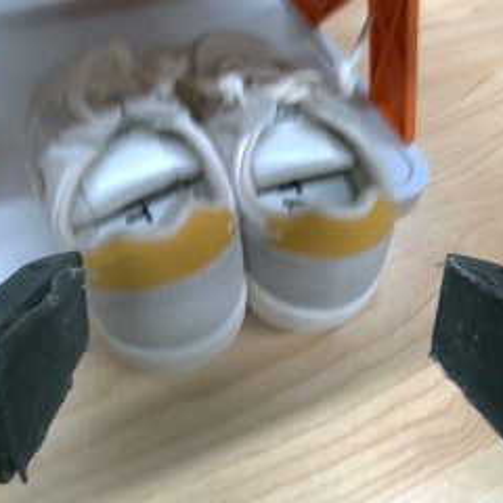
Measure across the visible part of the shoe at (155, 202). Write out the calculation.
Physical span ≈ 6.5 cm
Edge pixels: (56, 244), (225, 174)
Apparent span = √((225 − 56)² + (244 − 174)²) = 183 px
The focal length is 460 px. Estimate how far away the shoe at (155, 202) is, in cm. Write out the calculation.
Depth = focal length × physical span ÷ apparent span = 460 × 6.5 ÷ 183 = 16.3 cm
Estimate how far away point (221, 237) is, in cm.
14.6
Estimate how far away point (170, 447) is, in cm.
17.7
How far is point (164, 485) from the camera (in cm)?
17.1
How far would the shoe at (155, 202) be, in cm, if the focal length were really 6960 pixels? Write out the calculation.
Depth = focal length × physical span ÷ apparent span = 6960 × 6.5 ÷ 183 = 247.2 cm
